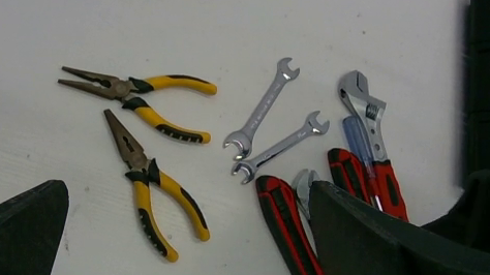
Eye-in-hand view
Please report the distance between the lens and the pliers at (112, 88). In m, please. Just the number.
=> 0.405
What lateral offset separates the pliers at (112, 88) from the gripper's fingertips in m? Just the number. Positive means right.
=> -0.085
